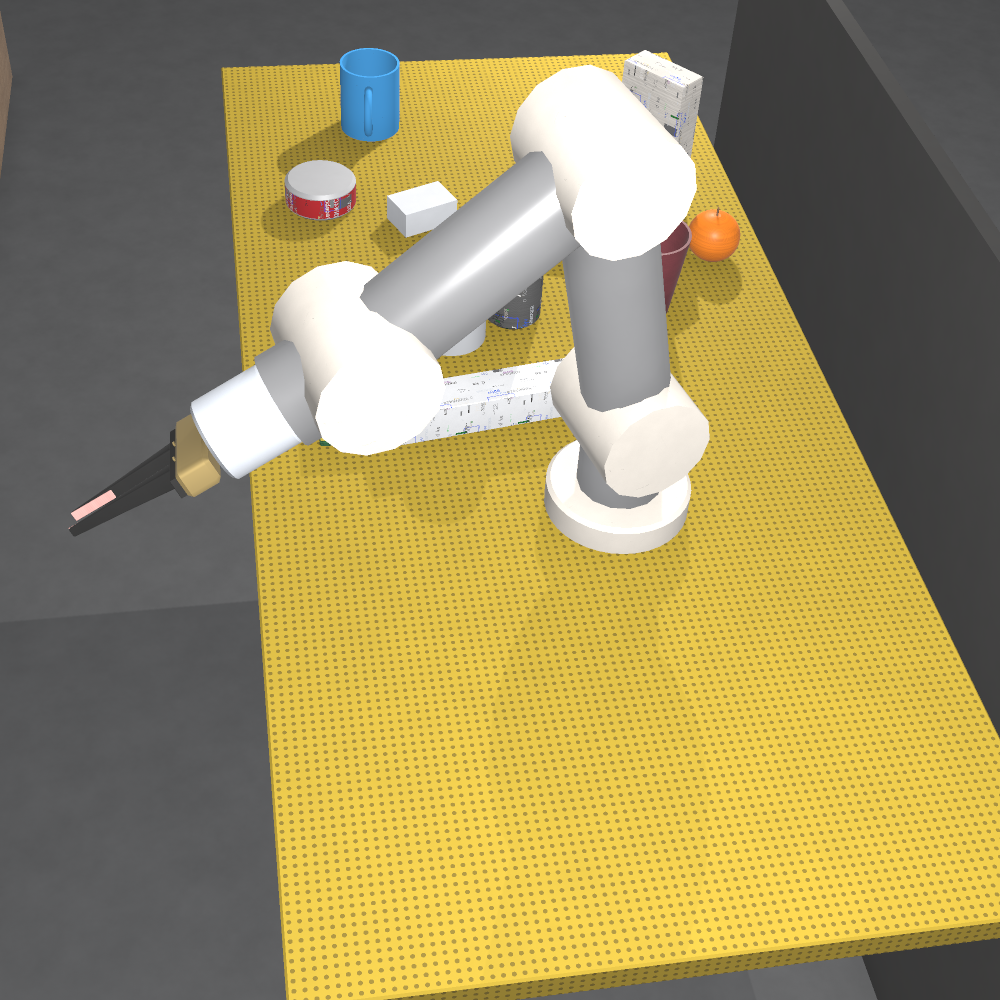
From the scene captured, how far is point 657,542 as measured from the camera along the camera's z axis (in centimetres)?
146.7

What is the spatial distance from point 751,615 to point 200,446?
533mm

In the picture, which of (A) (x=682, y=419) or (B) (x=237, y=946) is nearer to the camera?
(A) (x=682, y=419)

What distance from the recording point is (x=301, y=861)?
1211mm

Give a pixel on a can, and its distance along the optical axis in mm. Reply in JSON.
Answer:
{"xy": [320, 190], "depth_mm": 1824}

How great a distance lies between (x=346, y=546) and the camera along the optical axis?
57.40 inches

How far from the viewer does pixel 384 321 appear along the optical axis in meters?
1.19

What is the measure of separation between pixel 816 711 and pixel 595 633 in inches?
8.12

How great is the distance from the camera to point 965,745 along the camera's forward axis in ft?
4.35

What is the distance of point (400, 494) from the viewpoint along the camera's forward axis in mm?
1512

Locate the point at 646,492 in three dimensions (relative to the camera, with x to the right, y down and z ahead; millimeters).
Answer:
(136, -7, 1429)

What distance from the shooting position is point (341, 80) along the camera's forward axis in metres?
1.94

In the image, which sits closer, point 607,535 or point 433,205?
point 607,535

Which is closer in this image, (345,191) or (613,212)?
(613,212)

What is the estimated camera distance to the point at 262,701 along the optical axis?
221.1 cm

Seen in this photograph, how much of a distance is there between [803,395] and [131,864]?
1059 mm

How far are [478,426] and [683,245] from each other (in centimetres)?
32.8

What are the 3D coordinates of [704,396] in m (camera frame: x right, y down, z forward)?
(0.218, -0.110, 1.643)
